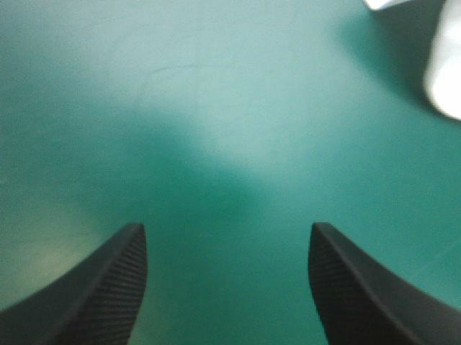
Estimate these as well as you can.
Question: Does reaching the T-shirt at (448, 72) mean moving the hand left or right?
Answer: right

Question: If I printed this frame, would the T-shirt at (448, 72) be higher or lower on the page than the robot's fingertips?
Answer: higher

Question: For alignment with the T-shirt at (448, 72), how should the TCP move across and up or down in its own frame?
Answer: right: 117 millimeters, up: 45 millimeters

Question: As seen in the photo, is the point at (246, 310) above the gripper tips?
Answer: no

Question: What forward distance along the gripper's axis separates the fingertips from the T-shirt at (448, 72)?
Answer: 94 millimeters

